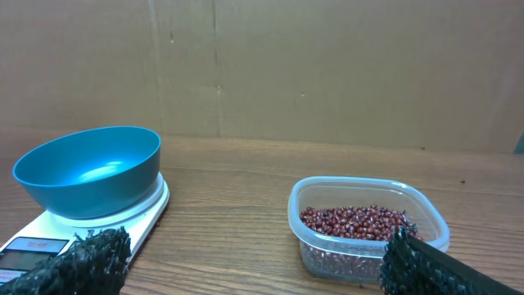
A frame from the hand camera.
Operator: What is the distance that the fingertips are from the white scale @ column 46, row 238?
Robot: The fingertips are 0.347m from the white scale @ column 46, row 238.
Operator: Give the depth of the blue bowl @ column 88, row 173 relative to the camera.
Robot: Somewhere near 0.403m.
Operator: Q: lateral offset of the blue bowl @ column 88, row 173 from the end effector's fingertips.
Robot: Estimate: 0.264m to the left.
